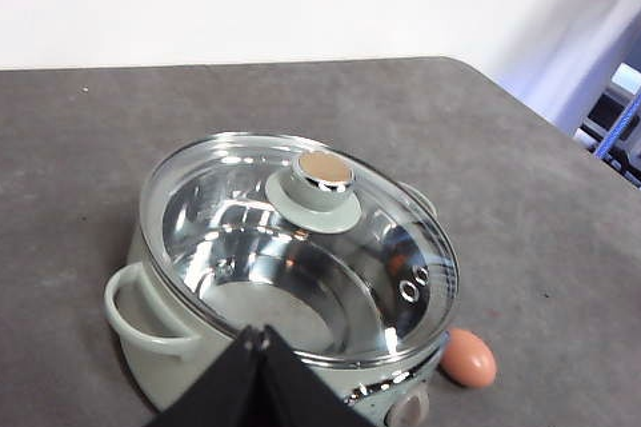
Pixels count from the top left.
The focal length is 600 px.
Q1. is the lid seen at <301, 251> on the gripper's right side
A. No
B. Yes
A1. B

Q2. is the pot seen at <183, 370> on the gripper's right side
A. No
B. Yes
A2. A

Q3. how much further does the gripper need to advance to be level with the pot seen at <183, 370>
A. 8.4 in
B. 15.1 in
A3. A

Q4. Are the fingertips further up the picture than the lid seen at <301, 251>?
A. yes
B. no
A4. B

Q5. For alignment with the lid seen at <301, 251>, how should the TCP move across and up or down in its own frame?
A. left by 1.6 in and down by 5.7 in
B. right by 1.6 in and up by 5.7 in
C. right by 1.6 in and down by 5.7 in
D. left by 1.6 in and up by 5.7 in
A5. C

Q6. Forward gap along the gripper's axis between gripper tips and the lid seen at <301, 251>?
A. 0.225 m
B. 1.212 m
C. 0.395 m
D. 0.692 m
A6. C

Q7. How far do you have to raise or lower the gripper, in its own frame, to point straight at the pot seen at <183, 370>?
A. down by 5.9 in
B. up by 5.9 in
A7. A

